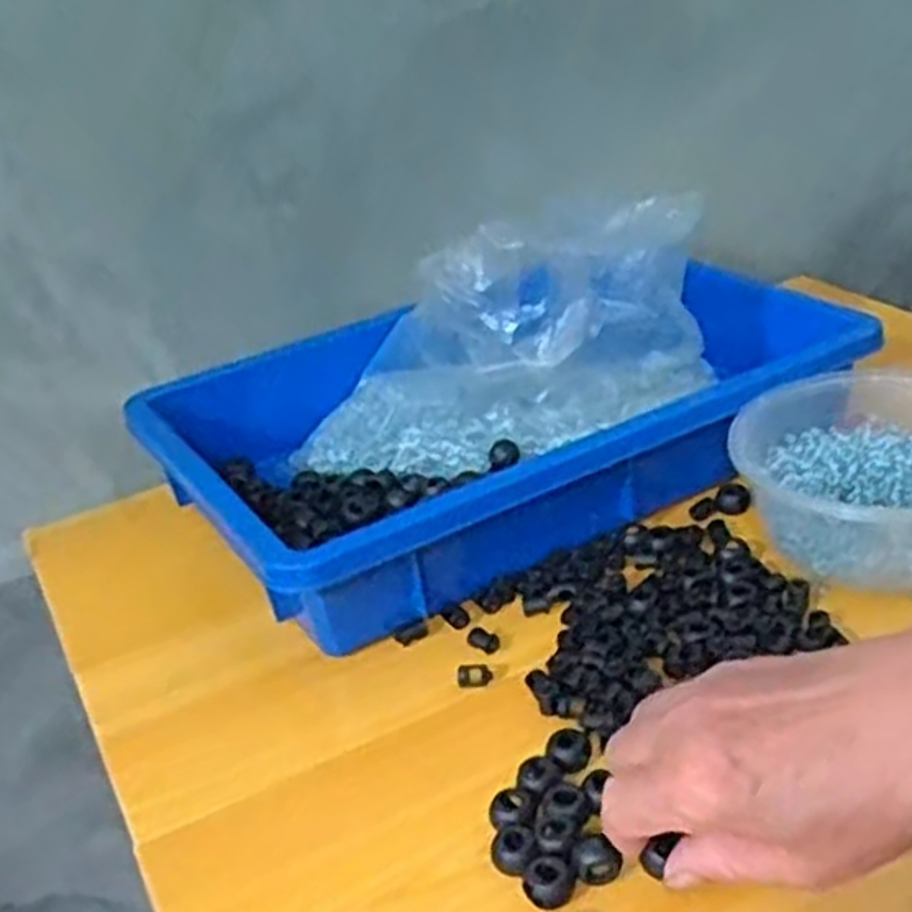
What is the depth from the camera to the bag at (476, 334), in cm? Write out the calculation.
Edge pixels: (291, 457), (713, 370)
Real span parallel to the image plane ≈ 23.8 cm
Span in pixels = sqrt((713 - 291)^2 + (457 - 370)^2) = 431 px
Focal length ≈ 1070 px
Depth = focal length * real span / span in pixels = 1070 * 23.8 / 431 = 59.1 cm
